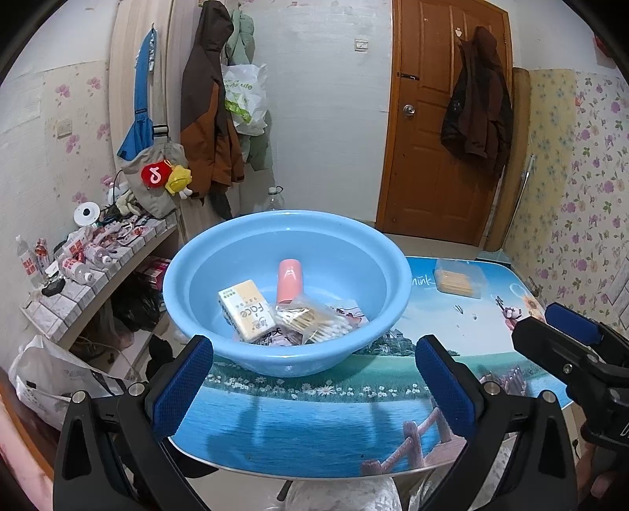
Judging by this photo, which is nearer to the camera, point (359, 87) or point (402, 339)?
point (402, 339)

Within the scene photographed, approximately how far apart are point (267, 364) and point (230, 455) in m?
0.107

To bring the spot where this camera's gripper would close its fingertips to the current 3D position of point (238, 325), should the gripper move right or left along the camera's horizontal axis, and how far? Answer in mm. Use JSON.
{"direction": "left", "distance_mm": 78}

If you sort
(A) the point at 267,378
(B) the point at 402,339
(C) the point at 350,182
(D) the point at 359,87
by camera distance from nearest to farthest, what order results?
(A) the point at 267,378 < (B) the point at 402,339 < (D) the point at 359,87 < (C) the point at 350,182

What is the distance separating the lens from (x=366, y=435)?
0.178 metres

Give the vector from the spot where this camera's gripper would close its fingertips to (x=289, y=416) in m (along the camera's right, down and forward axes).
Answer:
(-0.023, 0.106, 0.065)

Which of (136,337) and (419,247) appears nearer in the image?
(136,337)

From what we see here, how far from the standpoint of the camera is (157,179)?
735 millimetres

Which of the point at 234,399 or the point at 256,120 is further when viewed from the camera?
the point at 256,120

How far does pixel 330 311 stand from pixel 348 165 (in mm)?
1420

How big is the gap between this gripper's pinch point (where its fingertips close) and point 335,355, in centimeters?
3.5

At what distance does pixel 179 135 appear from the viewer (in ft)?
2.586

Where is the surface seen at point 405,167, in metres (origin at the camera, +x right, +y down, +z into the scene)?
(0.599, -0.648, 1.409)

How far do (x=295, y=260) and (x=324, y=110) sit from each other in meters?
1.323

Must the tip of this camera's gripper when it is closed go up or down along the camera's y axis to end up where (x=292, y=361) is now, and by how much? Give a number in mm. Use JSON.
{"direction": "down", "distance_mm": 26}

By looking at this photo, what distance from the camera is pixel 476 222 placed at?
1.532m

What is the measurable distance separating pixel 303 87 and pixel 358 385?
61.37 inches

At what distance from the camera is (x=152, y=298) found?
0.881m

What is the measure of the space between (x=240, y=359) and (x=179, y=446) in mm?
130

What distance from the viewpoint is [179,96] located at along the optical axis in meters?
0.696

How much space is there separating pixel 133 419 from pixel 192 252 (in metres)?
0.245

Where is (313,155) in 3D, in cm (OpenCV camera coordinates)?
(-0.1, -72.4, 145.3)

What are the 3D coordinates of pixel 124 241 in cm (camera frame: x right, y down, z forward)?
(-70.6, -9.4, 69.7)

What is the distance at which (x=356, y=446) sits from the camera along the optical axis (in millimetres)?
170

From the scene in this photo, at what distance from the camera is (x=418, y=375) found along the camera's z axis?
231mm

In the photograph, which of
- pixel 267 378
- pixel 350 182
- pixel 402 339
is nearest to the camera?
pixel 267 378

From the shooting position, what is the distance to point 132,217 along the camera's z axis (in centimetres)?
82.2
